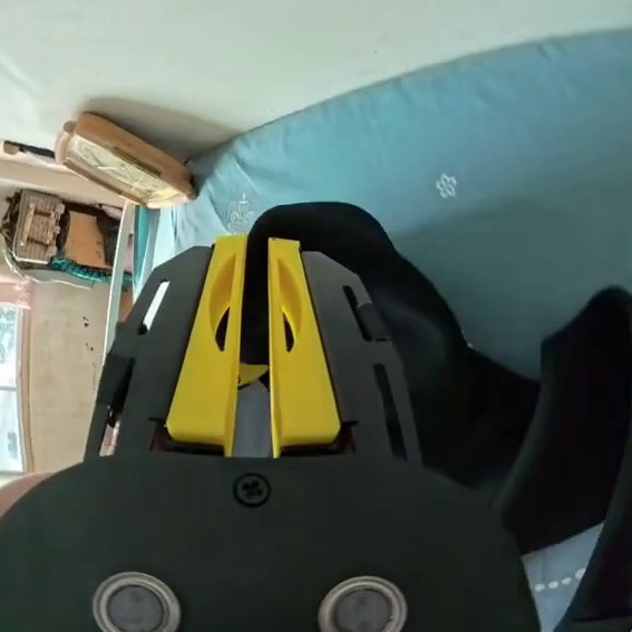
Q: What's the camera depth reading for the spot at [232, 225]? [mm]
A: Roughly 563 millimetres.
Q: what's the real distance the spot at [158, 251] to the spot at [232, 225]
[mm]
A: Roughly 397 millimetres.
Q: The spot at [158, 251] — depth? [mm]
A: Roughly 822 millimetres.
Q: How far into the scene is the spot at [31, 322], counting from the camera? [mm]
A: Roughly 2257 millimetres.
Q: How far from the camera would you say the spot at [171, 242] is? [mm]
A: Roughly 754 millimetres.
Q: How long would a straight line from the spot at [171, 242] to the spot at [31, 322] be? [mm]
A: Roughly 2830 millimetres.
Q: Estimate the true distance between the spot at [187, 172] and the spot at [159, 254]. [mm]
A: Roughly 267 millimetres.
